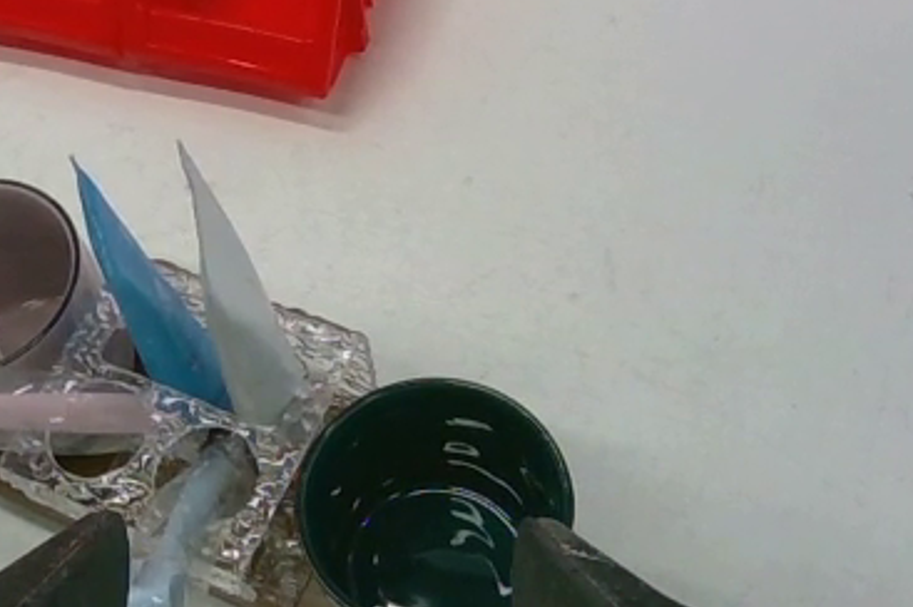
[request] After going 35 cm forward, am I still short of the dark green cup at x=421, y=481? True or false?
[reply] false
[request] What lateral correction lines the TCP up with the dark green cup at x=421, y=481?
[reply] right 1.4 in
